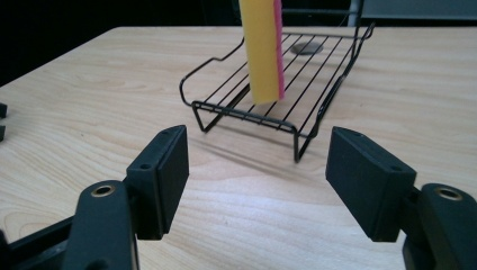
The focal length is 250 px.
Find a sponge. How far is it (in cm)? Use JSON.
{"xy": [260, 11], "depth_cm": 17.5}
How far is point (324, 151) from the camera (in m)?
0.221
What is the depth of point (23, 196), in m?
0.249
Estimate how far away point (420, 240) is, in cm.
6.5
